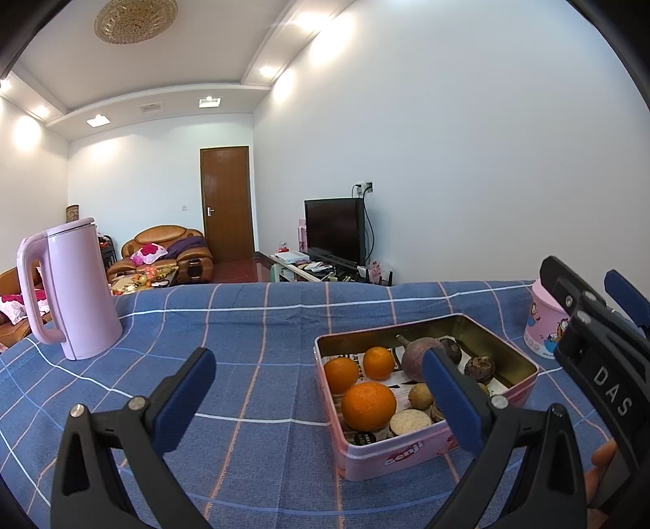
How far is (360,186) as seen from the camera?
1.67 meters

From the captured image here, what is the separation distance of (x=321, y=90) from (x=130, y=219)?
351.6cm

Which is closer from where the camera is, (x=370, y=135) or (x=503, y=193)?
(x=503, y=193)

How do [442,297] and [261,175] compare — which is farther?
[261,175]

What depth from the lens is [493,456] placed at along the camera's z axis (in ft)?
0.12

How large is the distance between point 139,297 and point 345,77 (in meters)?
2.09

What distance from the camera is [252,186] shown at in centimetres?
413.4

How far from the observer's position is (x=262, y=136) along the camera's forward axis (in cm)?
343.0

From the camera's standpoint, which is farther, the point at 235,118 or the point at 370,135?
the point at 235,118

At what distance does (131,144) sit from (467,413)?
4.89 meters

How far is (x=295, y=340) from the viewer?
0.32m

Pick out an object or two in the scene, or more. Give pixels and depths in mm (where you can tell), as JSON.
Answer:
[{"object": "round purple fruit", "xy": [414, 356], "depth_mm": 226}, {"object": "tall pink kettle", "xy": [71, 293]}, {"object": "open pink tin", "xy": [406, 454], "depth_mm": 134}, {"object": "blue checked tablecloth", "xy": [264, 334], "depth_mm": 328}]

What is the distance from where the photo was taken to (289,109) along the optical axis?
8.126 ft

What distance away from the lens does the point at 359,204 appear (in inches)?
59.71

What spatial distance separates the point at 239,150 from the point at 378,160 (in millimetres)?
3368

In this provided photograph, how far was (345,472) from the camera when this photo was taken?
0.447 ft

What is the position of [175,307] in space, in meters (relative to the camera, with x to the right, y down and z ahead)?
(-0.233, 0.047, 0.357)

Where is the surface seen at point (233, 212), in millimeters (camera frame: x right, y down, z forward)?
(-1477, -1159, 4089)
